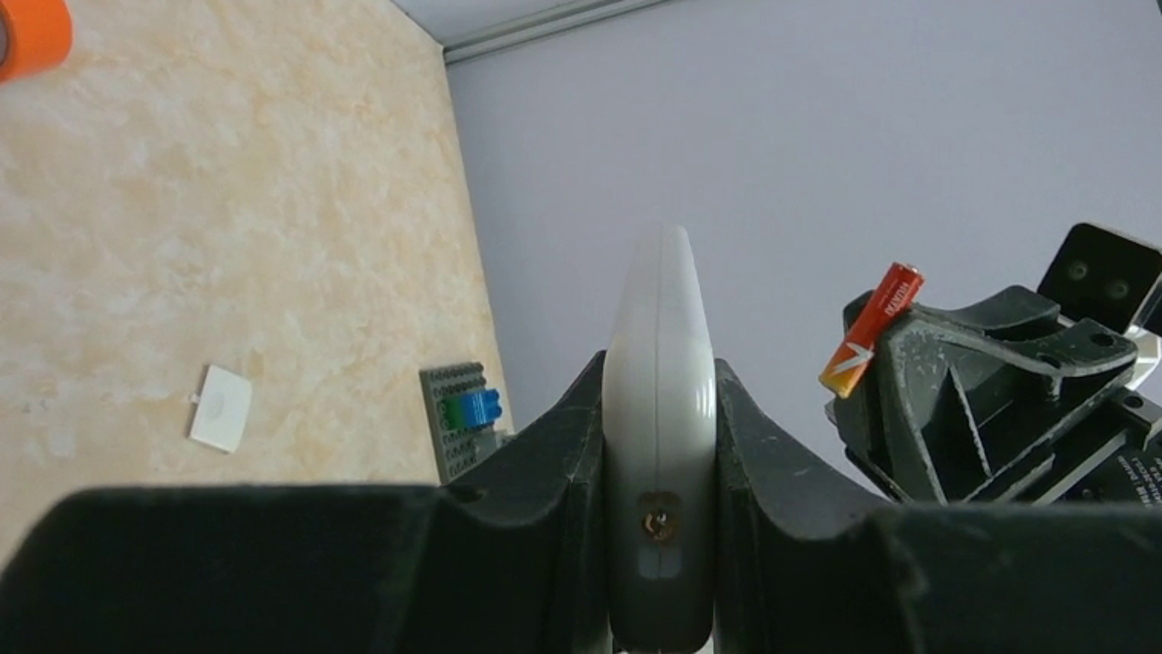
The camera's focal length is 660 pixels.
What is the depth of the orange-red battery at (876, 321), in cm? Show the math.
True size ≈ 4.5 cm
Edges: (831, 389), (912, 267)
Size in pixels = √((912 - 831)² + (389 - 267)²) = 146 px
Distance from the camera = focal length × true size / size in pixels = 660 × 4.5 / 146 = 20.3 cm
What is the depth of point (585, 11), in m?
0.93
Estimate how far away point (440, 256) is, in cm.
76.5
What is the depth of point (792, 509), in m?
0.07
